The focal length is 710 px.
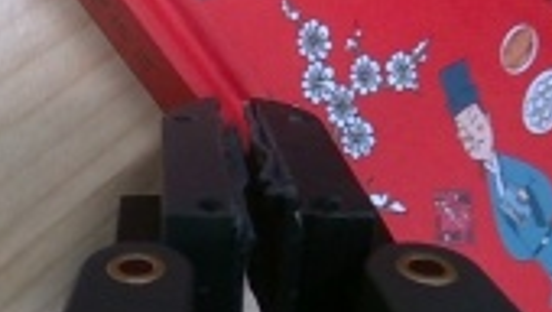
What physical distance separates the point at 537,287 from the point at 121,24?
89mm

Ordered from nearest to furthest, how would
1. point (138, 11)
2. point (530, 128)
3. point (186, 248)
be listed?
1. point (186, 248)
2. point (138, 11)
3. point (530, 128)

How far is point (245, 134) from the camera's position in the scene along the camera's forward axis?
0.332 feet

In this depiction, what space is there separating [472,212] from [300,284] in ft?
0.204

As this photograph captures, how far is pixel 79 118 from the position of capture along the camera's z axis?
10.6 centimetres

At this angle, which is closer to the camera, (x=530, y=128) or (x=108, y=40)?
(x=108, y=40)

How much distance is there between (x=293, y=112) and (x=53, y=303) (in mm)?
44

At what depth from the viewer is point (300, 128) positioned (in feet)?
0.299

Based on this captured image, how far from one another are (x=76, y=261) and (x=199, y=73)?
0.033 meters

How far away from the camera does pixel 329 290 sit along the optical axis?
0.246 ft

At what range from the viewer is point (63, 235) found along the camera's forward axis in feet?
0.333

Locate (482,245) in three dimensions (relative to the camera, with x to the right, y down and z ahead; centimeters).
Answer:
(3.5, 1.5, 12.9)

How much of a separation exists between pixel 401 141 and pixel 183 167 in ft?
0.171

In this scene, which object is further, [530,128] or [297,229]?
[530,128]

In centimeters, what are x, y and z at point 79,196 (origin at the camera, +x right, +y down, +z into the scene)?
(-3.0, 0.6, 10.4)

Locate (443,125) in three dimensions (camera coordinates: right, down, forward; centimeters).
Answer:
(2.8, -0.5, 12.8)

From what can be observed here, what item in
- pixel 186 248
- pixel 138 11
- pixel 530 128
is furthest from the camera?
pixel 530 128

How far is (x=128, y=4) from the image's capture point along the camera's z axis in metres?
0.095

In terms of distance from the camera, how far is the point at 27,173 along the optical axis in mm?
100

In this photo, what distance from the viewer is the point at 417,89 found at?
12.5 cm

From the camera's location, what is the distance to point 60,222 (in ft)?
0.333
